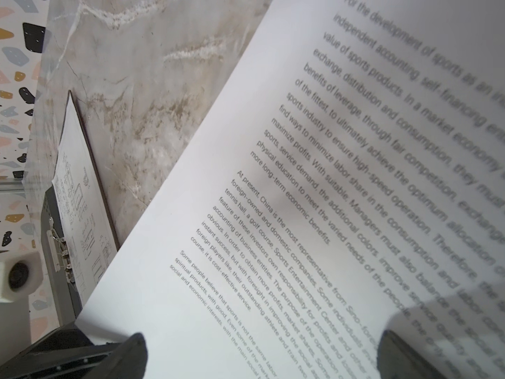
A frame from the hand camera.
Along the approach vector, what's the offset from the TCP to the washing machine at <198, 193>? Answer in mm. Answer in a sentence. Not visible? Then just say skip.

skip

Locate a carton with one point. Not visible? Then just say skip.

skip

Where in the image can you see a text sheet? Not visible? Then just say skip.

<260, 182>

